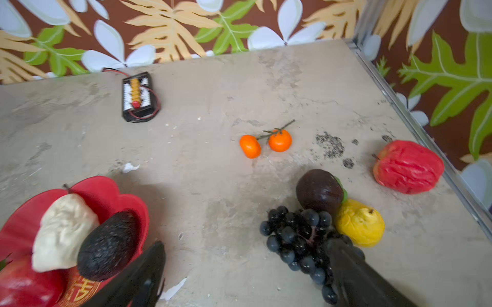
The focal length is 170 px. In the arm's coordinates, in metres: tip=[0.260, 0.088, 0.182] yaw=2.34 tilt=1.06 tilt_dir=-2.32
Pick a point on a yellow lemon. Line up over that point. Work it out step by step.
Yellow lemon: at (359, 223)
Where the gripper would land: (256, 265)
Gap right in the picture ≈ 0.129 m
Gap up in the picture ≈ 0.039 m
Picture right, in the arm's axes = (cos(yaw), sin(yaw)) = (cos(2.34), sin(2.34)) = (-0.696, 0.718)
Picture up, in the arm's axes = (-sin(yaw), cos(yaw)) = (-0.718, -0.696)
Move = gap right × picture right + gap up × picture up = 0.129 × (-0.696, 0.718) + 0.039 × (-0.718, -0.696) = (-0.118, 0.065) m
Goal = tip + move = (0.260, 0.088) + (-0.118, 0.065) = (0.142, 0.153) m
Distance to move = √((-0.118)² + 0.065²) = 0.135 m
Lined up before moving (within 0.02 m)? 0.135 ≥ 0.02, so no
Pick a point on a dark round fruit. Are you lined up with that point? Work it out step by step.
Dark round fruit: at (319, 189)
Where the gripper would land: (256, 265)
Gap right in the picture ≈ 0.087 m
Gap up in the picture ≈ 0.076 m
Picture right, in the arm's axes = (cos(yaw), sin(yaw)) = (cos(2.34), sin(2.34)) = (-0.696, 0.718)
Picture up, in the arm's axes = (-sin(yaw), cos(yaw)) = (-0.718, -0.696)
Move = gap right × picture right + gap up × picture up = 0.087 × (-0.696, 0.718) + 0.076 × (-0.718, -0.696) = (-0.115, 0.010) m
Goal = tip + move = (0.260, 0.088) + (-0.115, 0.010) = (0.145, 0.098) m
Distance to move = √((-0.115)² + 0.010²) = 0.115 m
Lined up (within 0.02 m)? 0.115 ≥ 0.02, so no
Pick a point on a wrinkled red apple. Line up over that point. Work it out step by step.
Wrinkled red apple: at (409, 167)
Where the gripper would land: (256, 265)
Gap right in the picture ≈ 0.213 m
Gap up in the picture ≈ 0.102 m
Picture right, in the arm's axes = (cos(yaw), sin(yaw)) = (cos(2.34), sin(2.34)) = (-0.696, 0.718)
Picture up, in the arm's axes = (-sin(yaw), cos(yaw)) = (-0.718, -0.696)
Move = gap right × picture right + gap up × picture up = 0.213 × (-0.696, 0.718) + 0.102 × (-0.718, -0.696) = (-0.221, 0.082) m
Goal = tip + move = (0.260, 0.088) + (-0.221, 0.082) = (0.039, 0.170) m
Distance to move = √((-0.221)² + 0.082²) = 0.236 m
Lined up before moving (within 0.02 m)? 0.236 ≥ 0.02, so no
